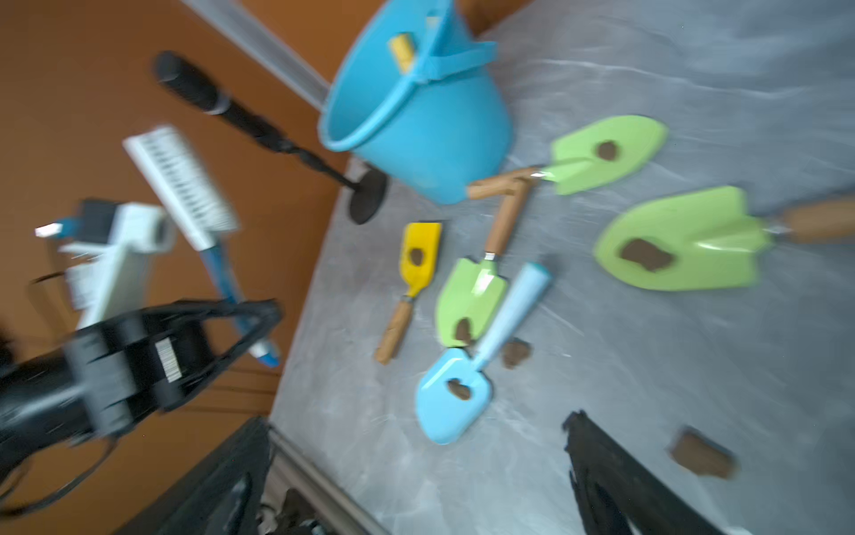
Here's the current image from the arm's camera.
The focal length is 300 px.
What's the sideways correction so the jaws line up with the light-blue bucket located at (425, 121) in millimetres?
5mm right
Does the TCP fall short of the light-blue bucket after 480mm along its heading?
no
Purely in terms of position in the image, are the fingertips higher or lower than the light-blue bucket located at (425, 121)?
lower
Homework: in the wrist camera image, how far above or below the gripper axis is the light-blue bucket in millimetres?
71mm up
